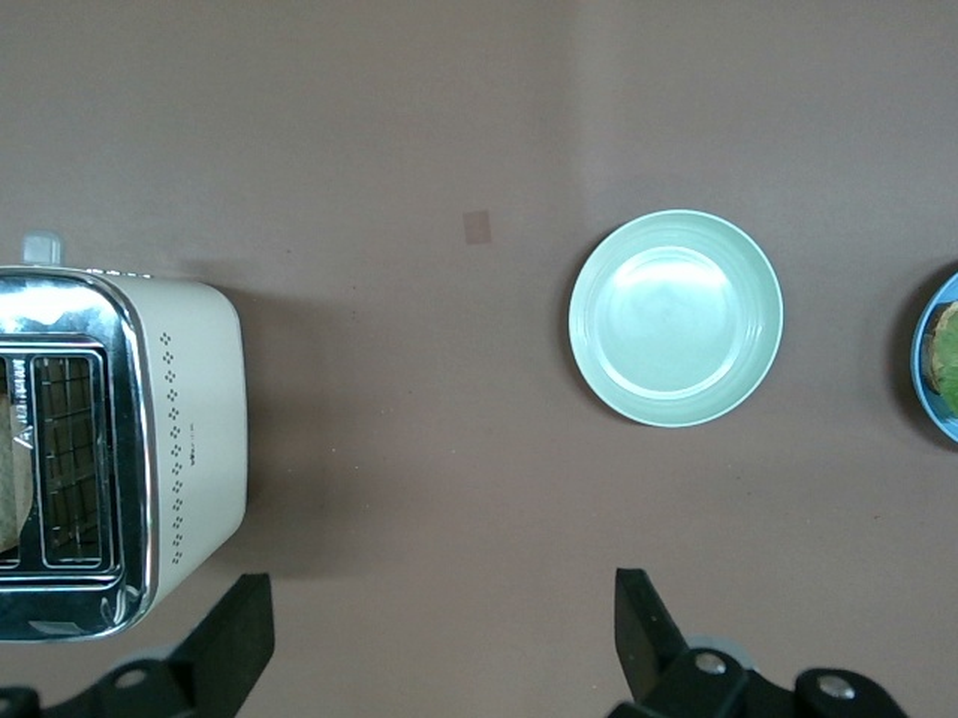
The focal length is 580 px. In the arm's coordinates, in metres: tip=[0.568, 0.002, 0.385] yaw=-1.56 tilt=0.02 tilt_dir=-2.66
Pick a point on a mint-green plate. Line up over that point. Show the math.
Mint-green plate: pixel (677, 313)
Where the gripper would land: (469, 387)
Offset right in the image ≈ 0.198 m
Offset up in the image ≈ 0.066 m
Image right, in the arm's axes = (cos(yaw), sin(yaw)) = (cos(-1.56), sin(-1.56)) = (0.011, -1.000)
Image up, in the arm's axes = (-sin(yaw), cos(yaw)) = (1.000, 0.011)
Move = offset right × image right + offset up × image up = 0.198 × (0.011, -1.000) + 0.066 × (1.000, 0.011) = (0.068, -0.197) m
Target = tip + move = (0.568, 0.002) + (0.068, -0.197) = (0.636, -0.195) m
Distance to move = √(0.068² + (-0.197)²) = 0.208 m
Lined up to begin with (within 0.02 m)? 0.208 ≥ 0.02, so no
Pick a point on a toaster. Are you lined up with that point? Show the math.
Toaster: pixel (124, 388)
Where the gripper would land: (469, 387)
Offset right in the image ≈ -0.215 m
Offset up in the image ≈ 0.032 m
Image right, in the arm's axes = (cos(yaw), sin(yaw)) = (cos(-1.56), sin(-1.56)) = (0.011, -1.000)
Image up, in the arm's axes = (-sin(yaw), cos(yaw)) = (1.000, 0.011)
Move = offset right × image right + offset up × image up = -0.215 × (0.011, -1.000) + 0.032 × (1.000, 0.011) = (0.030, 0.215) m
Target = tip + move = (0.568, 0.002) + (0.030, 0.215) = (0.598, 0.217) m
Distance to move = √(0.030² + 0.215²) = 0.217 m
Lined up (within 0.02 m)? 0.217 ≥ 0.02, so no
